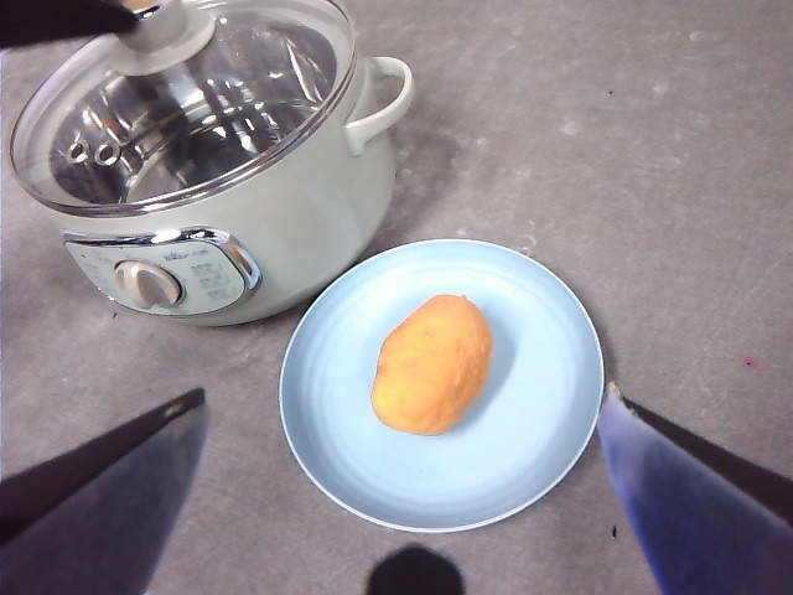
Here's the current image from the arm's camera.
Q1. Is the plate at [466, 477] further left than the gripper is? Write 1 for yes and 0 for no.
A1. 0

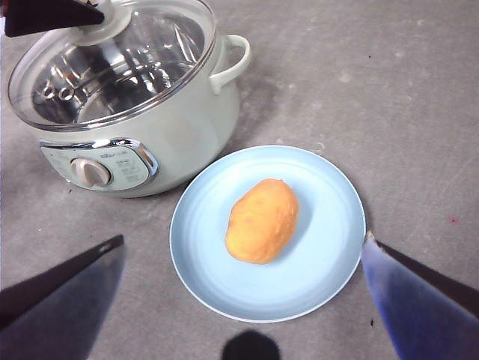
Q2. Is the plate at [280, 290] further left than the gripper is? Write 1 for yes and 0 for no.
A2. 0

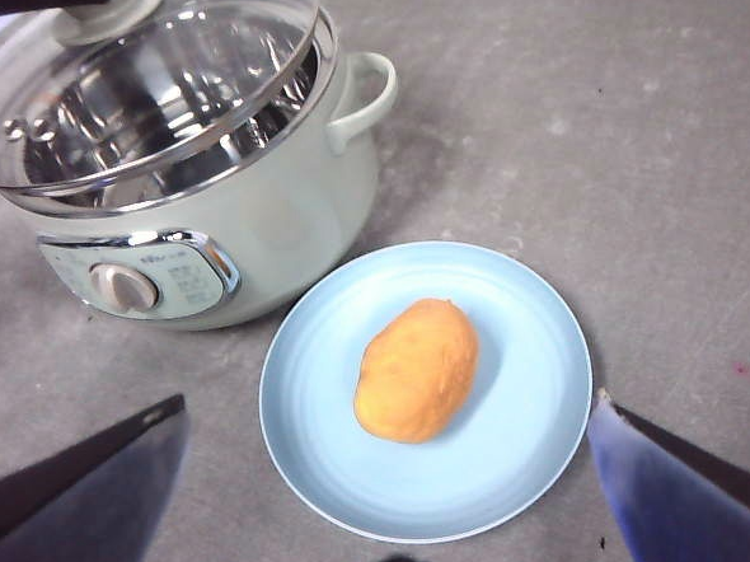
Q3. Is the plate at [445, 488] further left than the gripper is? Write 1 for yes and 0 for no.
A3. 0

